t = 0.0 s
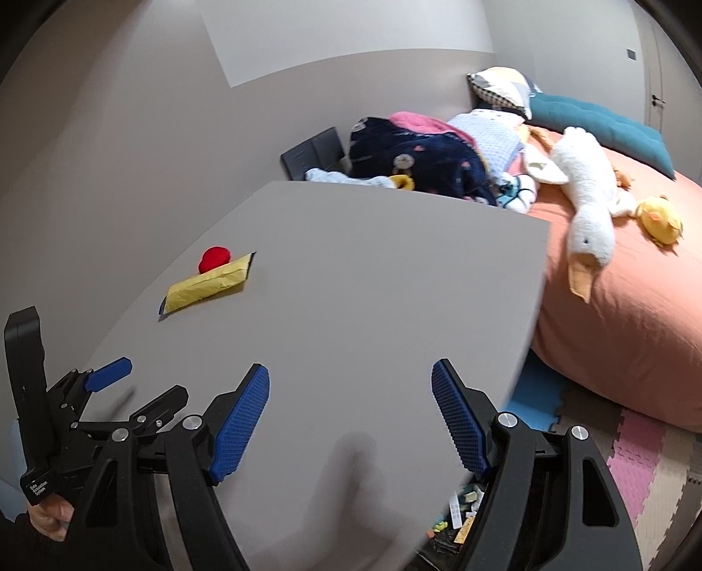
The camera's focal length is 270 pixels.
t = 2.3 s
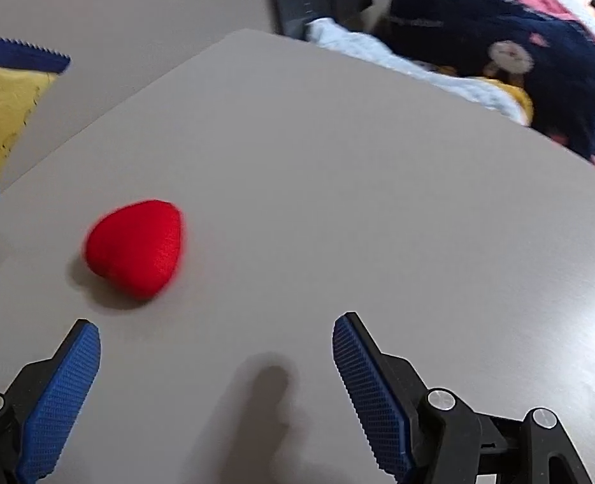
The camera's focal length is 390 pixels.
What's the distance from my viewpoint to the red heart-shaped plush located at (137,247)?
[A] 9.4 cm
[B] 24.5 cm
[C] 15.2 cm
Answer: [C] 15.2 cm
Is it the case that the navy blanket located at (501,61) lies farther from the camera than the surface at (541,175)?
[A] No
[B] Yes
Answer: [B] Yes
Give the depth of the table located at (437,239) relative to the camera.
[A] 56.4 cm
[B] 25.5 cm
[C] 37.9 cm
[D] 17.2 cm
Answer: [D] 17.2 cm
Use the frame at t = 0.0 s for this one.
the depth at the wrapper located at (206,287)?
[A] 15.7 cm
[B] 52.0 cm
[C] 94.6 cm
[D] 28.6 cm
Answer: [D] 28.6 cm
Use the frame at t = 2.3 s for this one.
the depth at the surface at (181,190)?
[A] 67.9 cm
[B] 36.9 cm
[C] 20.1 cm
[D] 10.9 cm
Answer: [C] 20.1 cm
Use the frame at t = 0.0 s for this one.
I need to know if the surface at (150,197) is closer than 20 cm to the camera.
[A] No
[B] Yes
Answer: [A] No
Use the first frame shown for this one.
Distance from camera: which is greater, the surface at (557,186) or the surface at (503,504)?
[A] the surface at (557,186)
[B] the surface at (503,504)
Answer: [A] the surface at (557,186)
